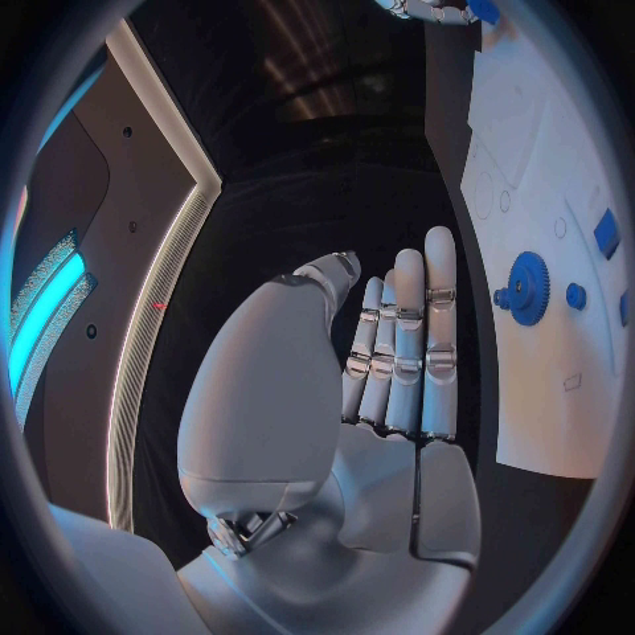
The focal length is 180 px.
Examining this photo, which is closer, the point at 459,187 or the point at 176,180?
the point at 459,187

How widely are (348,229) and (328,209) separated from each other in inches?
7.17

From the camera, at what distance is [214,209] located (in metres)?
1.503

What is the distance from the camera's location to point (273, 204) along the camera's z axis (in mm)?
1127

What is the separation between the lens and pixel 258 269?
0.975 m

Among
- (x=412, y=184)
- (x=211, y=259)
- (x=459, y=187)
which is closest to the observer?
(x=459, y=187)

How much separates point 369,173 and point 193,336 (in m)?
1.396

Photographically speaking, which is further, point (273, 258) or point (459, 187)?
point (273, 258)

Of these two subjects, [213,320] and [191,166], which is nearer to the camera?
[213,320]

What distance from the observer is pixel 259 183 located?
130.1cm

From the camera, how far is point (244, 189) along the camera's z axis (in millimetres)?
1380

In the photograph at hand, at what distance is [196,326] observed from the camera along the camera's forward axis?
41.45 inches

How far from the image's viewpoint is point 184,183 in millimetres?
1430

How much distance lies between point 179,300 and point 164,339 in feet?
0.970

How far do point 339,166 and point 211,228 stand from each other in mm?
1202

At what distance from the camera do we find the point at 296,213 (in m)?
1.002

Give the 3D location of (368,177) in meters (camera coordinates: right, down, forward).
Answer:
(0.284, -0.655, 0.902)

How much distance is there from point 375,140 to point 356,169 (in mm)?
311

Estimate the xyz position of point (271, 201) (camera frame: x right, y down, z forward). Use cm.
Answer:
(-33.8, -66.0, 114.1)

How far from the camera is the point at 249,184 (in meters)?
1.375

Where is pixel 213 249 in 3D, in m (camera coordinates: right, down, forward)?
(-0.850, -0.443, 1.250)

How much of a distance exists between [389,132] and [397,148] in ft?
0.576

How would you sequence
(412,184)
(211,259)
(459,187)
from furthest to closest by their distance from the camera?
(211,259), (412,184), (459,187)
